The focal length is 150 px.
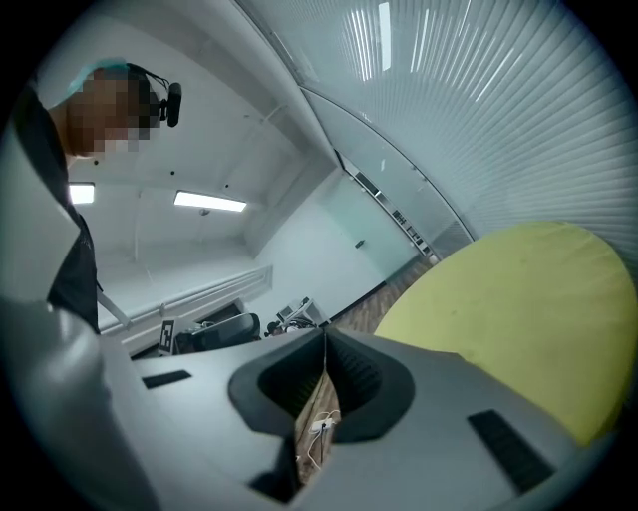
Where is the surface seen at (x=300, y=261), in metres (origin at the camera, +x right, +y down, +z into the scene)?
(-0.483, 0.200, 3.356)

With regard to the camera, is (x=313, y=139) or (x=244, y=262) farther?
(x=244, y=262)

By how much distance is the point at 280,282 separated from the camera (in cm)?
360.4

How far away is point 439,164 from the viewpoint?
576 mm

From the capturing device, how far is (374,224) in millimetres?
2759

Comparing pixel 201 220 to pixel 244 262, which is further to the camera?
pixel 244 262

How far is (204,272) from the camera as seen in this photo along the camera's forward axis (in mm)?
2515

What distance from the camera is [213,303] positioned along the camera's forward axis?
2327mm

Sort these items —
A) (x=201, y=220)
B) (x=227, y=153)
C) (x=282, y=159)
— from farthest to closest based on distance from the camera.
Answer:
(x=282, y=159)
(x=201, y=220)
(x=227, y=153)

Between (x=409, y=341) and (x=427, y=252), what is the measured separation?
280.3 cm

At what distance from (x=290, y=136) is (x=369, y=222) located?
7.632 feet

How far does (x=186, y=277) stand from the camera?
2.163m

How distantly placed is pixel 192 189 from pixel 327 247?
8.856ft

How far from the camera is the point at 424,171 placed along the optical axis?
73.3 centimetres

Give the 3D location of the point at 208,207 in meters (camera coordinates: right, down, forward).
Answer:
(-1.648, -0.671, 1.842)

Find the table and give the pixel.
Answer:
(508, 310)

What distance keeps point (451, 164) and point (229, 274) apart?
368.8 centimetres

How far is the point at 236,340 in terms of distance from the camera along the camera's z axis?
0.180 meters
